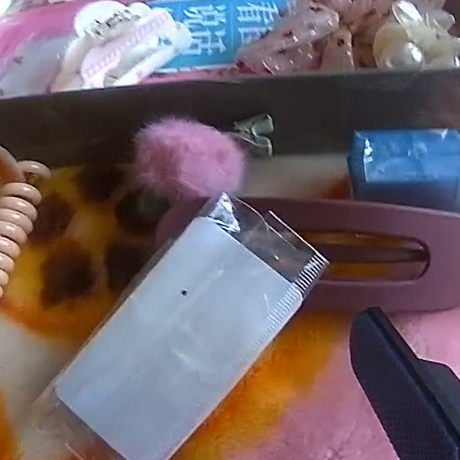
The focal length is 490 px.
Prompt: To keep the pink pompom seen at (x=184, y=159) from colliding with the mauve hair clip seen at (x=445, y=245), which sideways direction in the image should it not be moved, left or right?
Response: right

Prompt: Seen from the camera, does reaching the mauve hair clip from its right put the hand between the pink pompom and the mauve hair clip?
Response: no

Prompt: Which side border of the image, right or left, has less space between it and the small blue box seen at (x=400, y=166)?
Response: right

